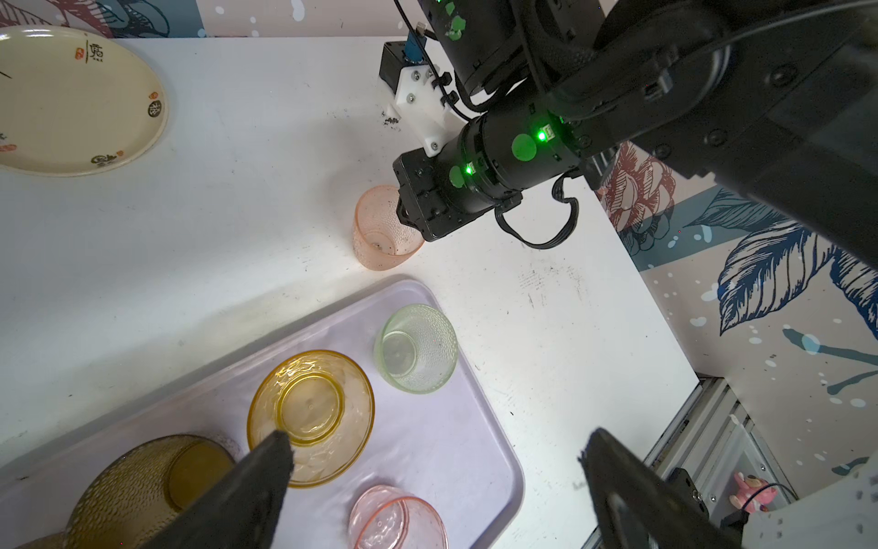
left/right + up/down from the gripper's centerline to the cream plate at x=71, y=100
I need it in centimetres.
34.7 to the left; 8.9 up
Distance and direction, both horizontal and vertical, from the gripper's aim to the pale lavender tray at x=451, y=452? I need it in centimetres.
1.6 to the right; 22.9 down
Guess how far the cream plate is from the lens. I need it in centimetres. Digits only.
29.2
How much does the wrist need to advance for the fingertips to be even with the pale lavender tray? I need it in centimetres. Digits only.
15.2
